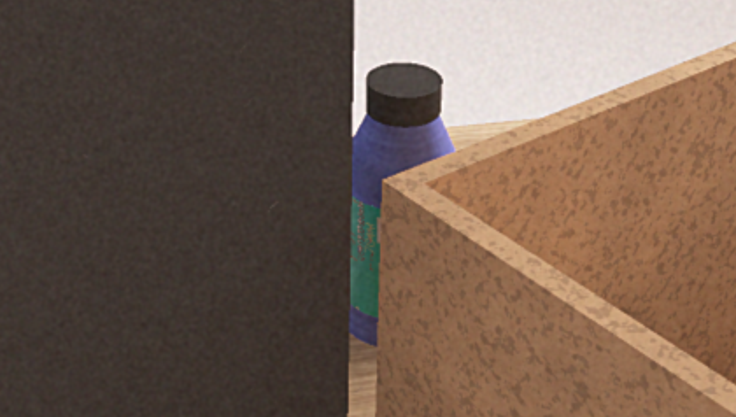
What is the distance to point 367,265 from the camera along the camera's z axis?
590 mm

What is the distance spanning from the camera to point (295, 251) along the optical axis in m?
0.396

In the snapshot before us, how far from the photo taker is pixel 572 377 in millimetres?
354

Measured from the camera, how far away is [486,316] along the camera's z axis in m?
0.375

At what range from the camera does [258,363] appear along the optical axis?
40.5 centimetres

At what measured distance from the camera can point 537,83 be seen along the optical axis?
7.436 ft

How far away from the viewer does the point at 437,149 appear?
0.569m

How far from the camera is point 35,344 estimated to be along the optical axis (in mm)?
348
